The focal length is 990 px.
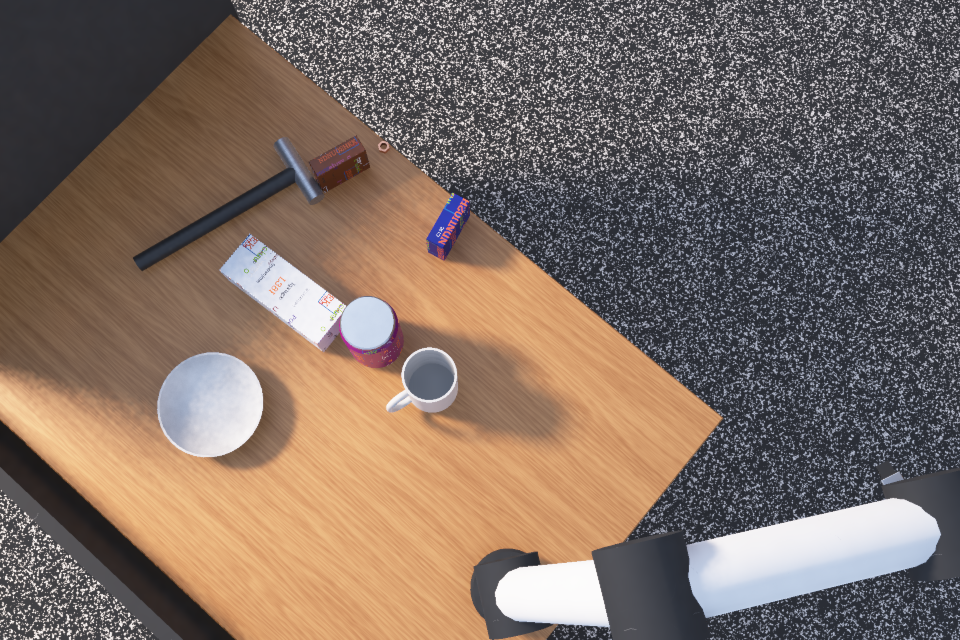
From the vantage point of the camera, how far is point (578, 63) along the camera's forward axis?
2473mm

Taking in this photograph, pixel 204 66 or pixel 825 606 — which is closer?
pixel 204 66

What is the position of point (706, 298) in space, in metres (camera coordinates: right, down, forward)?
(0.539, -0.051, 2.345)

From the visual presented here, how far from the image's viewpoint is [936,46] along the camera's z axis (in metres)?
2.492

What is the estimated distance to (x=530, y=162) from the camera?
2.415 m

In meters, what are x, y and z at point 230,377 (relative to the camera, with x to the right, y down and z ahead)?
(-0.367, 0.084, 1.448)

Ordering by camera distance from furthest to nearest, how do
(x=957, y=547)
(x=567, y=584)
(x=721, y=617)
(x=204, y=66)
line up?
1. (x=721, y=617)
2. (x=204, y=66)
3. (x=567, y=584)
4. (x=957, y=547)

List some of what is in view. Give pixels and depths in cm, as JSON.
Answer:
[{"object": "mug", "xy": [427, 382], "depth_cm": 145.3}]

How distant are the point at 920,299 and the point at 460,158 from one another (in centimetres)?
115.3

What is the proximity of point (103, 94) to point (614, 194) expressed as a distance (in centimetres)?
129.4

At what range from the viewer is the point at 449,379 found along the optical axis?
1.454 metres

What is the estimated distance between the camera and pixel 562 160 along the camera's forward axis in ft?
7.929

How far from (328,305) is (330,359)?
3.63 inches

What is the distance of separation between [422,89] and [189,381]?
1242mm

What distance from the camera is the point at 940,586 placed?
2.208 metres

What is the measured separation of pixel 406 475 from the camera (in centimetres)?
142.7

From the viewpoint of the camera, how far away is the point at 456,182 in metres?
2.402
